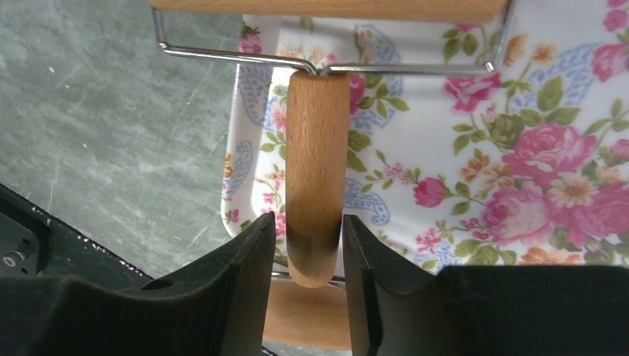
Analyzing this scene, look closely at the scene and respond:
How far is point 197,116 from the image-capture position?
17.7 centimetres

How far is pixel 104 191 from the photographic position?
22.4cm

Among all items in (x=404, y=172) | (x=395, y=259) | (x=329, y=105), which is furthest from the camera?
(x=404, y=172)

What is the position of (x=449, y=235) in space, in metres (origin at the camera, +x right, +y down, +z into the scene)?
(0.065, 0.028, 0.164)

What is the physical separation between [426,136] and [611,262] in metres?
0.10

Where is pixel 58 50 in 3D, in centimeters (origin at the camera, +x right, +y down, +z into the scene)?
(-13.5, -6.7, 18.2)

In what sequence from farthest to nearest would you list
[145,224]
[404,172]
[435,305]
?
[145,224], [404,172], [435,305]

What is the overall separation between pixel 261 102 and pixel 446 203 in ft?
0.32

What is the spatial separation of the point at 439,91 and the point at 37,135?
238mm

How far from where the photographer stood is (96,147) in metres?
0.21

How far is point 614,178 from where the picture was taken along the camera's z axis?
131 mm

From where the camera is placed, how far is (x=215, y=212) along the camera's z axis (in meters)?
0.21

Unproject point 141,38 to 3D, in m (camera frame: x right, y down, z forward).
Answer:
(-0.083, -0.067, 0.164)

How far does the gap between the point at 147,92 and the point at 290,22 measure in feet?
0.29

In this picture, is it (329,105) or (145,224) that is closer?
(329,105)

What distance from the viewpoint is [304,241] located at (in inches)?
5.51

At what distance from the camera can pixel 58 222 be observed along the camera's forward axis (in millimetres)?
254

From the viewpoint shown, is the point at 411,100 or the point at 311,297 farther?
the point at 311,297

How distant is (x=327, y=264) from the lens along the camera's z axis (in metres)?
0.15

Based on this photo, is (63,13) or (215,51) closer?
(215,51)

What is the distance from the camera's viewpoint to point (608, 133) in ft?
0.41

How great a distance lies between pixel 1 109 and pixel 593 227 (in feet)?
1.08

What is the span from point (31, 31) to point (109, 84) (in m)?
0.05
